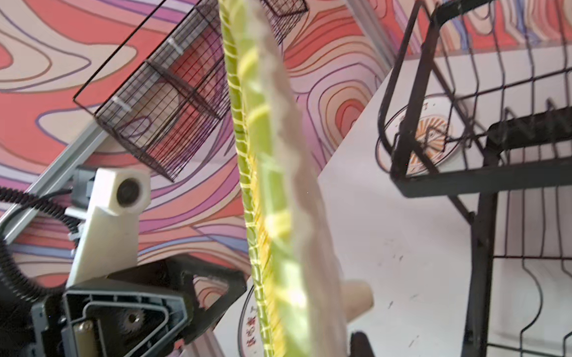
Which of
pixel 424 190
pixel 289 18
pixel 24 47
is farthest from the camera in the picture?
pixel 289 18

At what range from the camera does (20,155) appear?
22.92 inches

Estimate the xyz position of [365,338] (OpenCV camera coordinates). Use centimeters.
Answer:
(2.2, 4.1, 9.1)

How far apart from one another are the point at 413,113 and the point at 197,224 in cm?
56.7

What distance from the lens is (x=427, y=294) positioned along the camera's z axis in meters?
0.41

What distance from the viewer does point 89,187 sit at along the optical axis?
0.882 feet

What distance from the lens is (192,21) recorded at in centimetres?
61.2

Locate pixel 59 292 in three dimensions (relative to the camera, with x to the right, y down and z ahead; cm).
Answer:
(-14.3, 6.8, 24.3)

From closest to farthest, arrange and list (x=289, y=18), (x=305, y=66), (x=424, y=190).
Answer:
(x=424, y=190) < (x=289, y=18) < (x=305, y=66)

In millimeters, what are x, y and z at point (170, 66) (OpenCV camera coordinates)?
(-198, -187, 618)

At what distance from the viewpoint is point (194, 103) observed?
0.66 m

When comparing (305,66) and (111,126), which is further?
(305,66)

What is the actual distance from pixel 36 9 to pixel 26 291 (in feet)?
1.50

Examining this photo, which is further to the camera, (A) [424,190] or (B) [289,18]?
(B) [289,18]

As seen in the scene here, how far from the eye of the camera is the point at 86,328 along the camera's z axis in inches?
8.95

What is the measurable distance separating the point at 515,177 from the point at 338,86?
677mm

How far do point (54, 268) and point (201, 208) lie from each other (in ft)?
0.80

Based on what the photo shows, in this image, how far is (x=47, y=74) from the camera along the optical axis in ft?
1.88

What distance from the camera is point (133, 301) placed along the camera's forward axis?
222 mm

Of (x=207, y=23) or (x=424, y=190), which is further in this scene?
(x=207, y=23)

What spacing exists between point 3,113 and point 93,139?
117mm

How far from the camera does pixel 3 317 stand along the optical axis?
0.27 meters

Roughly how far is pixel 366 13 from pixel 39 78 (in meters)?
0.64
